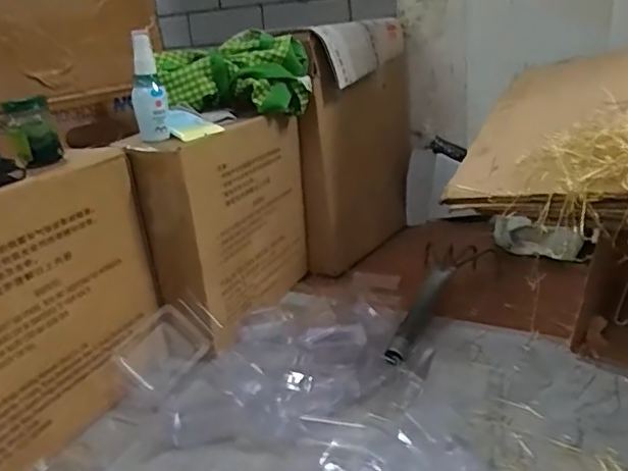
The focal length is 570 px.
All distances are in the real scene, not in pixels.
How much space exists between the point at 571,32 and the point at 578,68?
228mm

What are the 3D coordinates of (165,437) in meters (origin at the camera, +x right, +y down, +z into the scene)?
(-0.152, 0.207, 0.584)

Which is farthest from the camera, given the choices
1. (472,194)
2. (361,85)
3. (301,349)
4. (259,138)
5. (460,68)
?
(460,68)

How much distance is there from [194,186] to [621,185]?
424 millimetres

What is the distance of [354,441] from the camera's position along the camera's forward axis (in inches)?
20.84

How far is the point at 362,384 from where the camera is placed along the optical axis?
2.019 ft

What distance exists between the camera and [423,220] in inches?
44.68

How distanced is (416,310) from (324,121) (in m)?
0.314

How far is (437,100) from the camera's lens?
1.120 metres

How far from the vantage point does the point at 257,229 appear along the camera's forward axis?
778mm

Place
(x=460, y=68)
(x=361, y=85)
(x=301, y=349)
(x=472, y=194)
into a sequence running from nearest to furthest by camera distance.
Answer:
(x=472, y=194)
(x=301, y=349)
(x=361, y=85)
(x=460, y=68)

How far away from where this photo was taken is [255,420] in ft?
1.883

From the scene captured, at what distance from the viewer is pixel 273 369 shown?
62.1 cm

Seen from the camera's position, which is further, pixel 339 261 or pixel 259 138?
pixel 339 261

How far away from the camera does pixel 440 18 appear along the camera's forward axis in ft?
3.471

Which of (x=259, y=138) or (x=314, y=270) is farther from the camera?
(x=314, y=270)

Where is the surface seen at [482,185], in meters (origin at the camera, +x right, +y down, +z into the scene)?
(0.169, -0.051, 0.572)

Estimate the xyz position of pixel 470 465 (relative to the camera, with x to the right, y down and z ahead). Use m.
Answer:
(0.142, 0.208, 0.517)

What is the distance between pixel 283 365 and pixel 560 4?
73.6 cm

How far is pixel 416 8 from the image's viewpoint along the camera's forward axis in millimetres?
1061

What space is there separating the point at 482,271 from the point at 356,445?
1.493 ft

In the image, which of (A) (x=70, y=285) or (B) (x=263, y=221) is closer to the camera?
(A) (x=70, y=285)

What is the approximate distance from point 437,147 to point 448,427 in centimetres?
70.0
